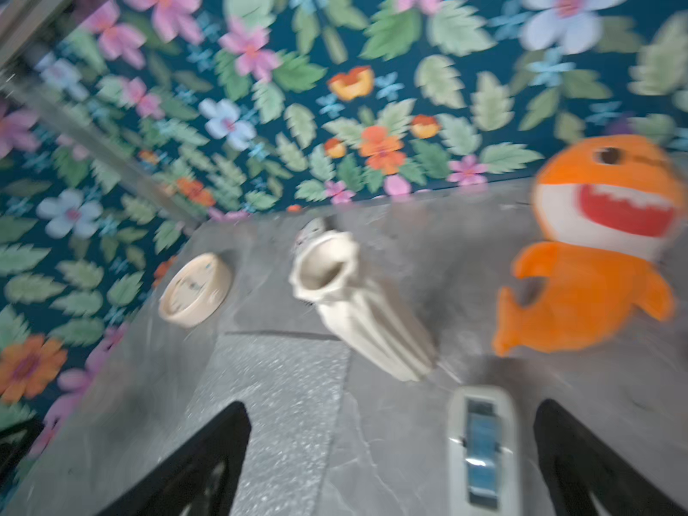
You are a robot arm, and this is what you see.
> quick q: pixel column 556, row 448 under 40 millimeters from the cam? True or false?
False
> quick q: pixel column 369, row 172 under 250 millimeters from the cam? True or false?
False
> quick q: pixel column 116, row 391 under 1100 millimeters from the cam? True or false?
True
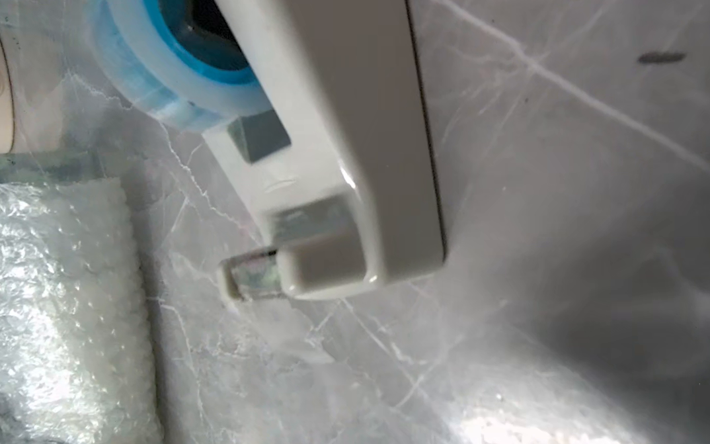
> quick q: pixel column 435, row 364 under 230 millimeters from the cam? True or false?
True
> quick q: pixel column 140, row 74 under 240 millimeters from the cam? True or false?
True
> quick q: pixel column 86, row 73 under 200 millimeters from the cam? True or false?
False
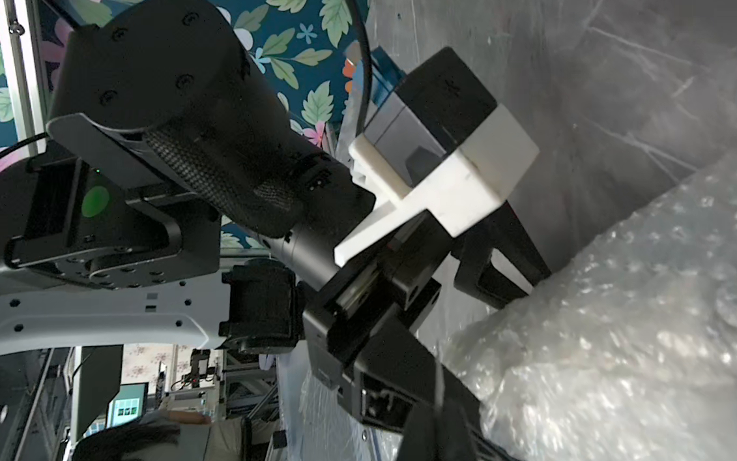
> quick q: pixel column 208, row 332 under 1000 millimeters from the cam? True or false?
True
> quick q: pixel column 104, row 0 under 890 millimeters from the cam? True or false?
True
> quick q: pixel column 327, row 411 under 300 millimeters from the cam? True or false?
False
